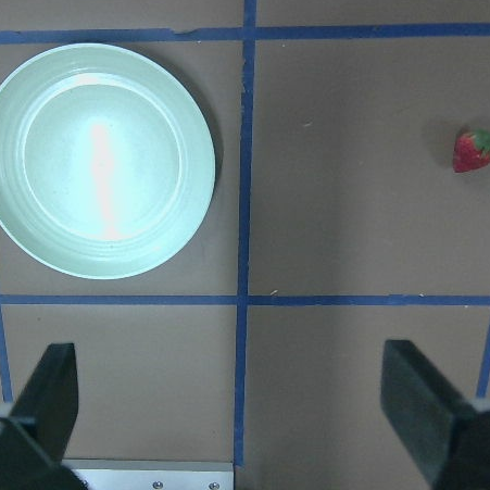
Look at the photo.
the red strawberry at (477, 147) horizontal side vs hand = right
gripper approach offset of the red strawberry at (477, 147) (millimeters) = 265
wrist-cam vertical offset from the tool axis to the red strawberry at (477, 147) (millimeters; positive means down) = -51
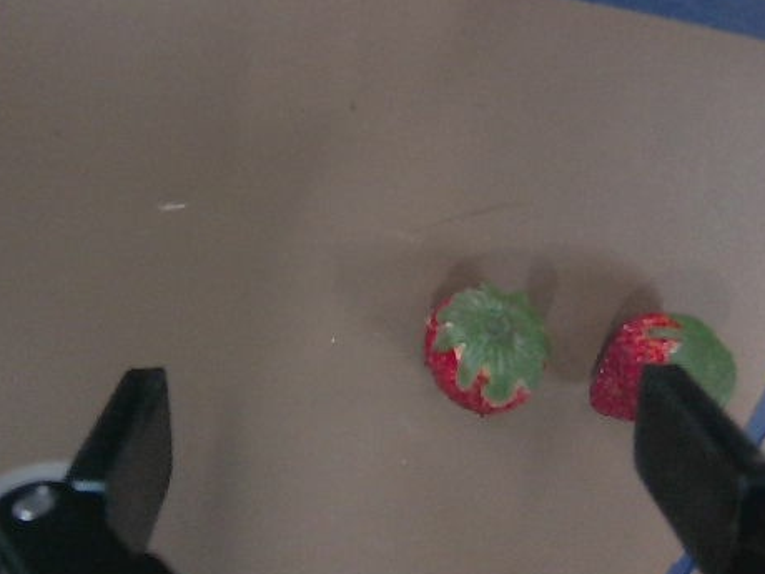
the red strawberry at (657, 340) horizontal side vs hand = right
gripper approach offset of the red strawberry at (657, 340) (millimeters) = 43
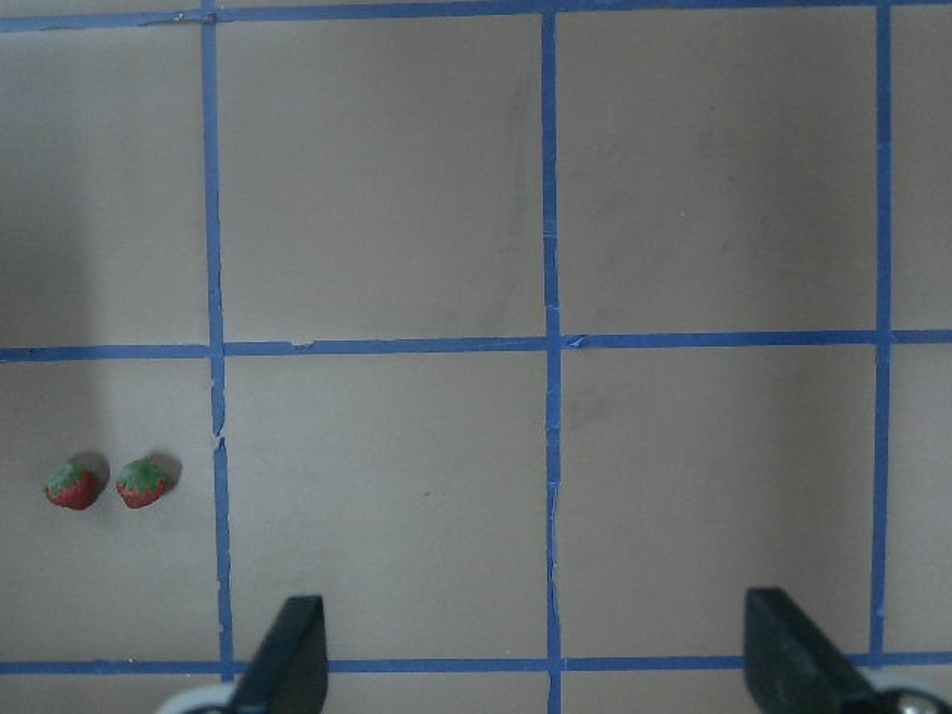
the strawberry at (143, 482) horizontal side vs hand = left
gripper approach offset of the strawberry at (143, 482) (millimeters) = 314
